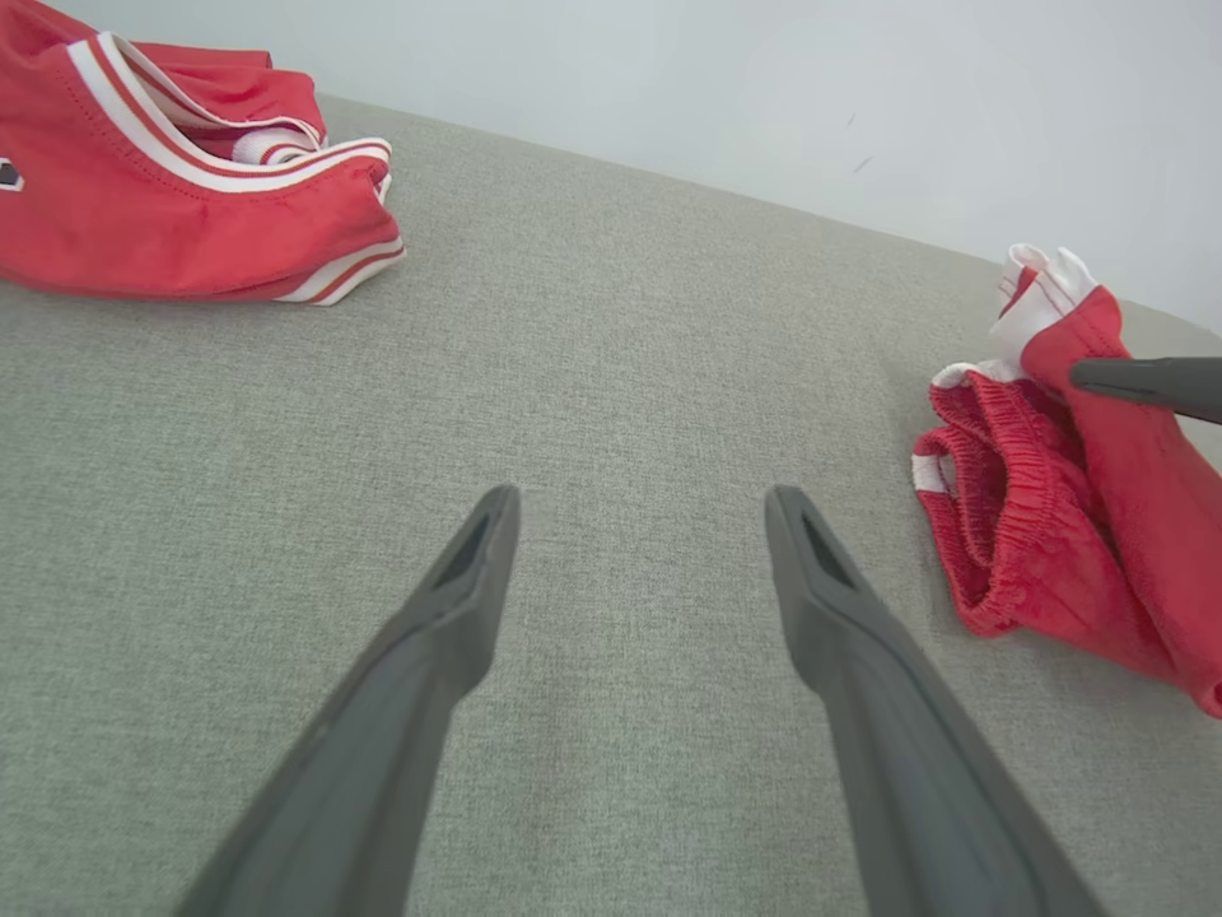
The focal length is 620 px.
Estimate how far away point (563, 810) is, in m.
0.173
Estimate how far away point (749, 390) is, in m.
0.281
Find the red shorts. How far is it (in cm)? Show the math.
Pixel: (1095, 534)
Edges: (952, 599), (1189, 442)
Size in pixels = √((1189 − 952)² + (599 − 442)²) = 284 px
True size ≈ 9.6 cm
Depth = focal length × true size ÷ size in pixels = 620 × 9.6 ÷ 284 = 21.0 cm
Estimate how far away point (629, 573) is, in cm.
21.4
